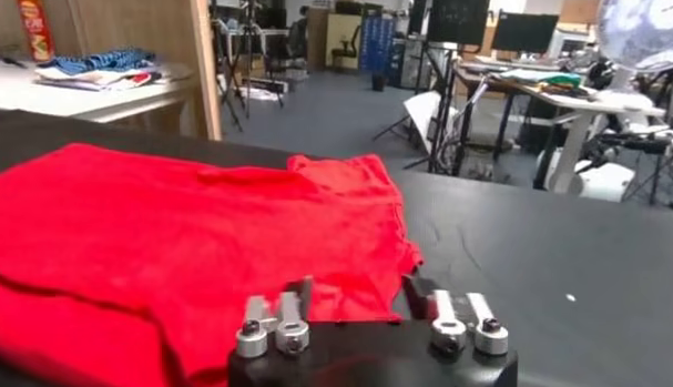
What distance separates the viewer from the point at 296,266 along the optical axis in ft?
1.083

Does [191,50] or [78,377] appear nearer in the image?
[78,377]

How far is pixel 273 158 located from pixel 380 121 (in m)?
3.563

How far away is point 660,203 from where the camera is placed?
7.934 ft

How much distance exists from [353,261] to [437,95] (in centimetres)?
328.2

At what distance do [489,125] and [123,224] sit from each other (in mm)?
4008

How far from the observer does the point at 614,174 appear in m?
2.333

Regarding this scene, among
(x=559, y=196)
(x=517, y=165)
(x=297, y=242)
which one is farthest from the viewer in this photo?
(x=517, y=165)

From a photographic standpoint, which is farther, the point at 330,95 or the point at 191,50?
the point at 330,95

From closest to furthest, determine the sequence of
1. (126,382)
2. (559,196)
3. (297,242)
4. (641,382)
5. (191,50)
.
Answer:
(126,382) < (641,382) < (297,242) < (559,196) < (191,50)

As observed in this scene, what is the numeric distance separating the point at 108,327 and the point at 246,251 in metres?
0.127

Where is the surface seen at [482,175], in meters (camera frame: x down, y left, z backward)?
(-0.130, -1.081, -2.678)

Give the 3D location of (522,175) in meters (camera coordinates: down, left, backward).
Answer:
(-0.138, -1.455, -2.822)

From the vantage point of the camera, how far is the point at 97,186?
17.50 inches

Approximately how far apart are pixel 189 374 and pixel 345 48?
7.434m

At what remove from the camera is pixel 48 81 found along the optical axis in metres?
0.952

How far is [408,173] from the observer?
552 mm

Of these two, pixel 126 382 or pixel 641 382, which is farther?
pixel 641 382

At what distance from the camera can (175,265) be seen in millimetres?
317

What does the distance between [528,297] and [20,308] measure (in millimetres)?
397

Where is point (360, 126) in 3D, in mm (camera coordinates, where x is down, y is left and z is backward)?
(-684, -252, -3783)

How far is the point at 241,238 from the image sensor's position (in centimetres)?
36.4

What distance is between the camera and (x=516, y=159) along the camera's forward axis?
3.165 meters
